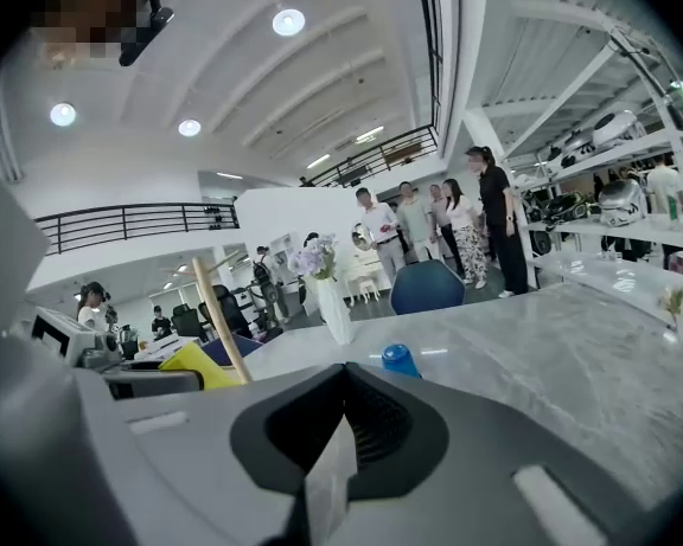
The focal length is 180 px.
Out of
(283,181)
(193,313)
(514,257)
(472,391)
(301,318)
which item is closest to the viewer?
(472,391)

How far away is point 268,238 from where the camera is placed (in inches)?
169.07

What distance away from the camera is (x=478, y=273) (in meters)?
2.260

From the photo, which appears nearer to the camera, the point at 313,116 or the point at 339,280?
the point at 339,280

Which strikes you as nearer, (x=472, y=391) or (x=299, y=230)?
(x=472, y=391)

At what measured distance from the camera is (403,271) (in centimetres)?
111.7

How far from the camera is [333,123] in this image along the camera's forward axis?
5.531m

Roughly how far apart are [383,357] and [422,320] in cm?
28.8

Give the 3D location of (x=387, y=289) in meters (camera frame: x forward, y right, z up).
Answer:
(3.523, 0.915, -0.331)

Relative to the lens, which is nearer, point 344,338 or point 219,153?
point 344,338

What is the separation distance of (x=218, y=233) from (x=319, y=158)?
545.4 centimetres

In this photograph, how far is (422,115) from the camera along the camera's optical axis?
4516mm

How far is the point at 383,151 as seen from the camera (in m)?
4.285

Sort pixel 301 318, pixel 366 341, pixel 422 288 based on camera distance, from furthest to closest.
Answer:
pixel 301 318
pixel 422 288
pixel 366 341

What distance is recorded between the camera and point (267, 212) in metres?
4.218

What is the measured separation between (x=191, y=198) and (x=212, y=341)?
5239 mm

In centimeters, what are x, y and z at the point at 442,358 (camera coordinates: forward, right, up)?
(31.9, 20.8, -17.6)

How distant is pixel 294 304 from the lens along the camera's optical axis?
13.657ft

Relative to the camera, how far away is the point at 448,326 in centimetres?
42.4

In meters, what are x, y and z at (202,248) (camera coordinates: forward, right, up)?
(3.787, -3.418, 0.621)

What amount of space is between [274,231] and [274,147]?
167.69 inches

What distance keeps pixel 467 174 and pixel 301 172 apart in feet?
22.853
